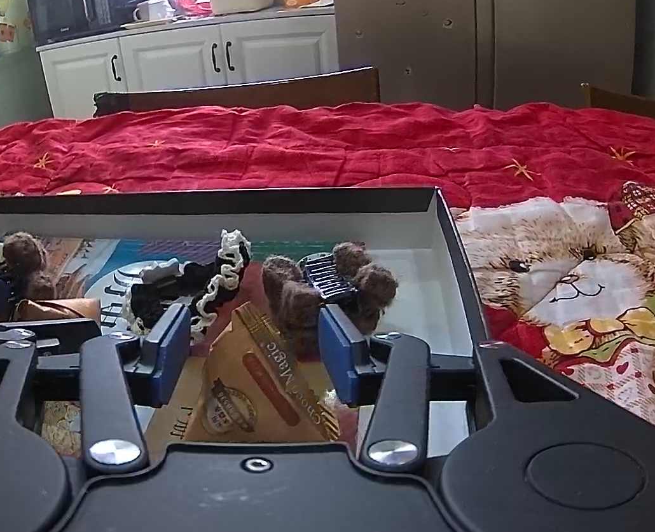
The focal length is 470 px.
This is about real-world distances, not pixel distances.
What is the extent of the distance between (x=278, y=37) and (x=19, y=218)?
1.483 m

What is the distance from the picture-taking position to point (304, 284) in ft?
0.679

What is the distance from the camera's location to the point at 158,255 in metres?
0.274

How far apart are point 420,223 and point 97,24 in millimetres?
1896

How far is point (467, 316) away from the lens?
0.194 m

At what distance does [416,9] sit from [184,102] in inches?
30.38

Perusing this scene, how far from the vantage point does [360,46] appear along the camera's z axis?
120.9 centimetres

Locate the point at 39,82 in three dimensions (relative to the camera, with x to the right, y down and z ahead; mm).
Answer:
(-1367, -857, 1842)

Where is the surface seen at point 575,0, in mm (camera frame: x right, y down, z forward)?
(724, -687, 1034)

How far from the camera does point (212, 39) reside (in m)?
1.575

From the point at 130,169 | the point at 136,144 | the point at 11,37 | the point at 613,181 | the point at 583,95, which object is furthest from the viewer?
the point at 11,37

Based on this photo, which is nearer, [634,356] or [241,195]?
[634,356]

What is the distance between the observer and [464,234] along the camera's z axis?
0.951ft

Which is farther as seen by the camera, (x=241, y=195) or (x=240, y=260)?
(x=241, y=195)

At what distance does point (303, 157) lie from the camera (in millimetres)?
390

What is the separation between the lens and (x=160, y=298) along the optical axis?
9.11 inches

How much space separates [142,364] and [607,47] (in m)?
1.453

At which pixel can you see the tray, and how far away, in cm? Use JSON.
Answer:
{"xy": [196, 201], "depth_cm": 27.8}
